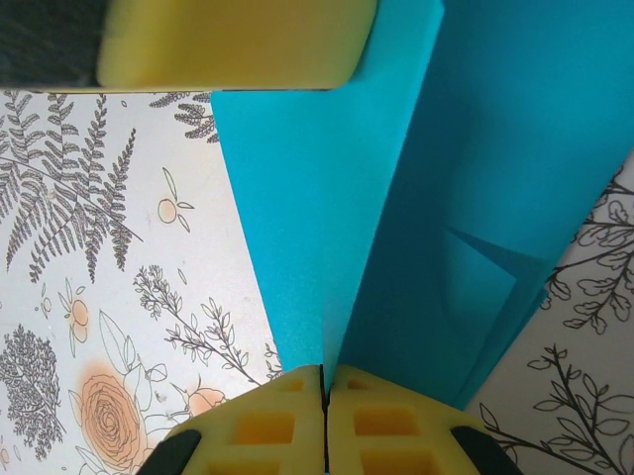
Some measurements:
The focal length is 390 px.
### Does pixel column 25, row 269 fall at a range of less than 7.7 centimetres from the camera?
no

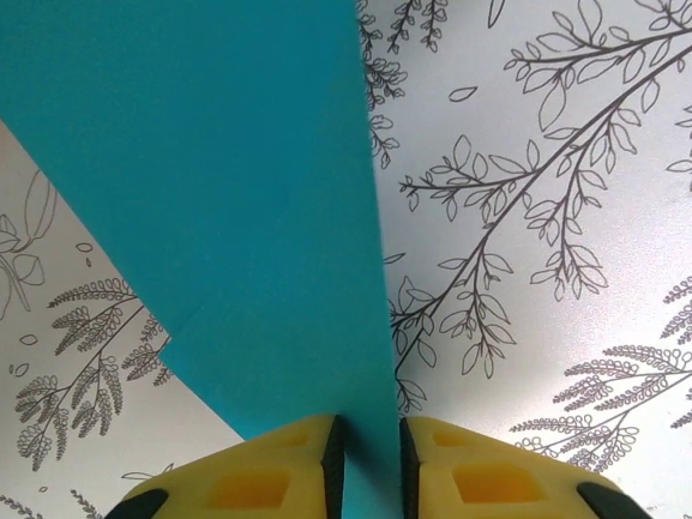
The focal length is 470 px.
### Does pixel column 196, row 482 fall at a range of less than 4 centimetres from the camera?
no

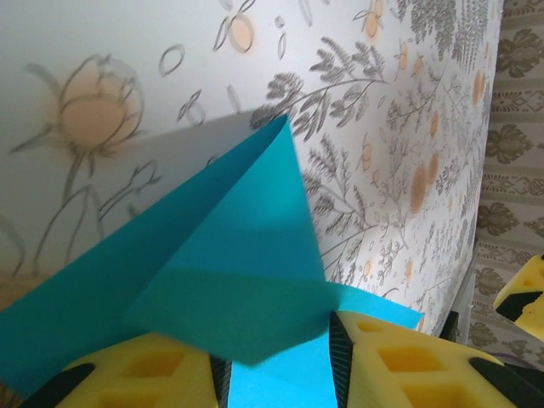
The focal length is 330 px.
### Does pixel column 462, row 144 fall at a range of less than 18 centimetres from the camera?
no

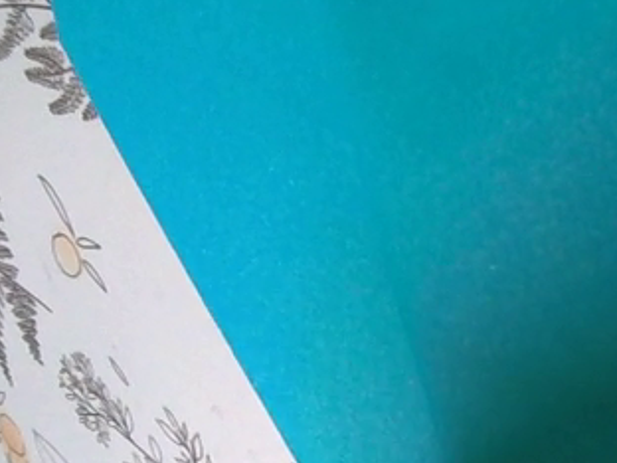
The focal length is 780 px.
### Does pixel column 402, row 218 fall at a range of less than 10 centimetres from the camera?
yes

